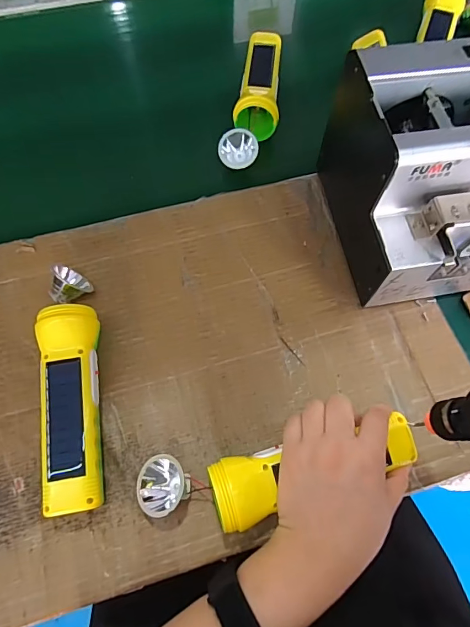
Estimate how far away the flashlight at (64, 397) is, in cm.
34.4
